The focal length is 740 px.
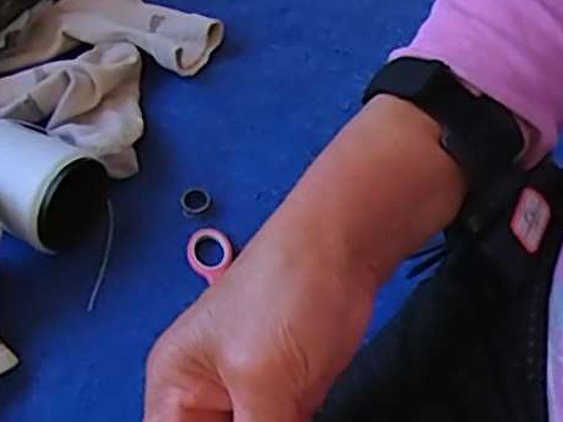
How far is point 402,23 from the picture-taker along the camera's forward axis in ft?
2.091

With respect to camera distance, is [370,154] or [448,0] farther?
[448,0]

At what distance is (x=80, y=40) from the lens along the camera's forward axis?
601 millimetres

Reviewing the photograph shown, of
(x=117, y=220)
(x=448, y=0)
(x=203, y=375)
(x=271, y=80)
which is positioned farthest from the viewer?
(x=271, y=80)

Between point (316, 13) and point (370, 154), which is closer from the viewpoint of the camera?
point (370, 154)

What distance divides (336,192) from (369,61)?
346mm

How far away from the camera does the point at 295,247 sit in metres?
0.277

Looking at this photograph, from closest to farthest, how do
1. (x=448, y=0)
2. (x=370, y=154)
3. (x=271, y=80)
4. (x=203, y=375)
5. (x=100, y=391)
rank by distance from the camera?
(x=203, y=375) < (x=370, y=154) < (x=448, y=0) < (x=100, y=391) < (x=271, y=80)

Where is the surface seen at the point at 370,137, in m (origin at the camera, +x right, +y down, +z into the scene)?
(0.037, -0.031, 0.307)

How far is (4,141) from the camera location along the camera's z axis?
0.495 meters

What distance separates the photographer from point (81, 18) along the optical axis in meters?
0.606

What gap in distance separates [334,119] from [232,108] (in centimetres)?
8.2

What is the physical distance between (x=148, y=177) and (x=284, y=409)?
320 mm

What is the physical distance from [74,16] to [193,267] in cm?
25.3

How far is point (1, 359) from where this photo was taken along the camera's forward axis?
0.454 m

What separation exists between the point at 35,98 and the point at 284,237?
13.34 inches

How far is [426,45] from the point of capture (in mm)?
331

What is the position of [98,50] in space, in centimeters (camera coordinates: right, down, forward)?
(-15.0, -13.2, 59.5)

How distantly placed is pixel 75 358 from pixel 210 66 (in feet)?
0.874

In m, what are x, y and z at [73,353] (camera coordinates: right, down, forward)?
(-0.134, 0.092, 0.470)

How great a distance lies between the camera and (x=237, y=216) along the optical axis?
1.765ft

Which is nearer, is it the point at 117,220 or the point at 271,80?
the point at 117,220

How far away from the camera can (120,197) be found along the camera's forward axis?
538mm
